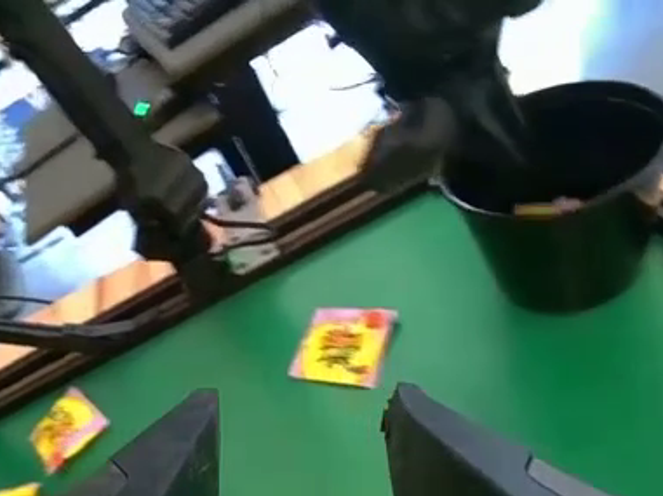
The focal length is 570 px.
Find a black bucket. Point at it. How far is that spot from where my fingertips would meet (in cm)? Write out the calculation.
Where the fingertips would meet: pixel (309, 411), depth ≈ 10.9 cm
Black bucket: pixel (564, 258), depth ≈ 37.2 cm
Ahead = object depth − fingertip depth = 37.2 − 10.9 = 26.3 cm
Right of the fingertips ≈ 19.4 cm
Down from the fingertips ≈ -5.6 cm
Distance = √(ahead² + right² + down²) = √(26.3² + 19.4² + (-5.6)²) = 33.2 cm
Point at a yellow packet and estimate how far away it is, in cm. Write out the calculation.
Pixel: (73, 423)
Edge pixels: (39, 453), (92, 404)
Span in the image = √((92 − 39)² + (453 − 404)²) = 72 px
Actual span ≈ 7.4 cm
Depth = focal length × actual span ÷ span in the image = 570 × 7.4 ÷ 72 = 58.6 cm
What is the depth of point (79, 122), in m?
0.492
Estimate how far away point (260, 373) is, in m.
0.534
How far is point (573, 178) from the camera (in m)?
0.453
